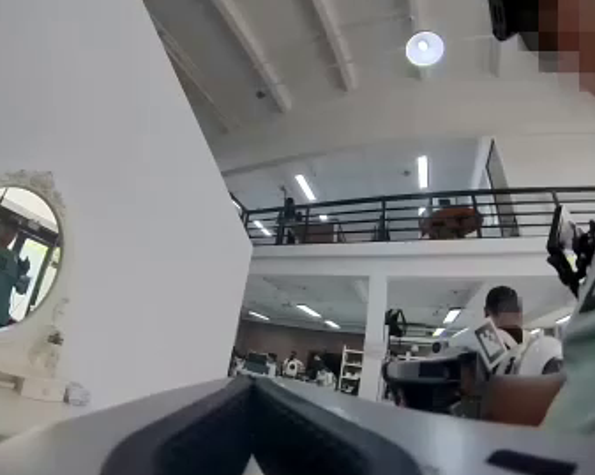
* **sensor-to-spot at (191, 92) distance:** 4.92 m
* **sensor-to-spot at (421, 92) distance:** 4.69 m
* **sensor-to-spot at (235, 278) distance:** 2.12 m
